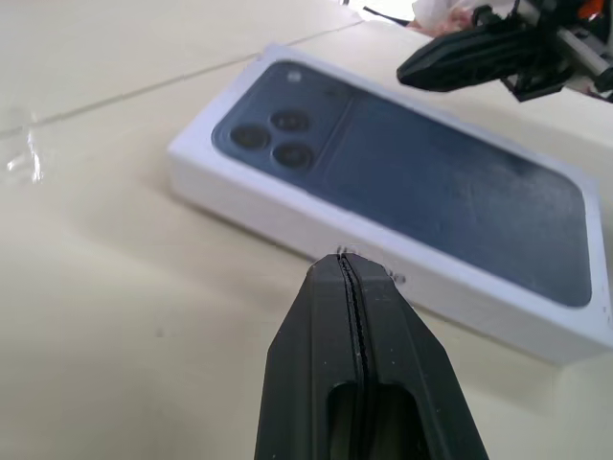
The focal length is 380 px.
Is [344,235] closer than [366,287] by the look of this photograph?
No

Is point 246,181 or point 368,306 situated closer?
point 368,306

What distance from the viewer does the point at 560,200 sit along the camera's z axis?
0.552ft

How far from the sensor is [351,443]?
0.061 metres

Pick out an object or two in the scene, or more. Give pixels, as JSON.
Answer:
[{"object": "lid", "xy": [402, 182]}]

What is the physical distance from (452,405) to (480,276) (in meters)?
0.079

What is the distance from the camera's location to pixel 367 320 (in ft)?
0.220

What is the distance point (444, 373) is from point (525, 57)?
0.191 meters

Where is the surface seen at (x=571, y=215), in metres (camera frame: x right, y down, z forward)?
(0.114, -0.008, 0.161)

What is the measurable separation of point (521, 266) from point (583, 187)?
0.084 m

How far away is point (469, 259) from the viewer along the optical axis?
0.428ft

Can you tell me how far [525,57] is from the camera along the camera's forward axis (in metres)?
0.190

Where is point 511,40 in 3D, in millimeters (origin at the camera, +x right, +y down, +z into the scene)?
(103, -97, 188)

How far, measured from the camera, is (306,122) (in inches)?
6.34

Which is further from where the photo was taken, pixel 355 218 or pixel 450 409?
pixel 355 218

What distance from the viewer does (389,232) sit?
130 millimetres

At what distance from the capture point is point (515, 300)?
0.410ft
